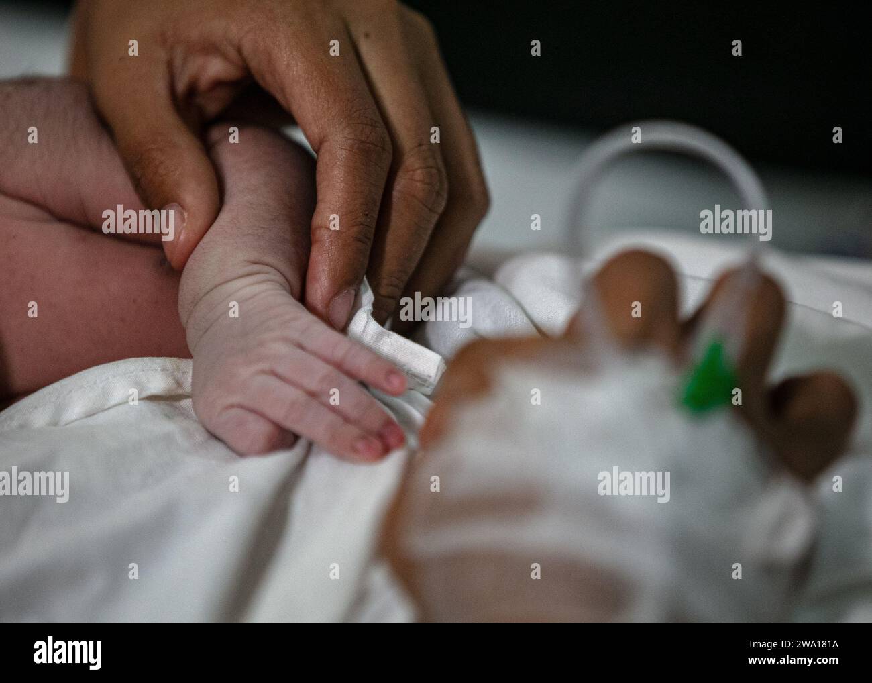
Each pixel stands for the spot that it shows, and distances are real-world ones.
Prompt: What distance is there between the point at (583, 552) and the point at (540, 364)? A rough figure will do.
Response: Just about 2 inches.

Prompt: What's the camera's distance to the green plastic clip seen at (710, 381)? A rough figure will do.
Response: The depth is 9 inches.

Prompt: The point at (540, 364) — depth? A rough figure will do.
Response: 10 inches, roughly.

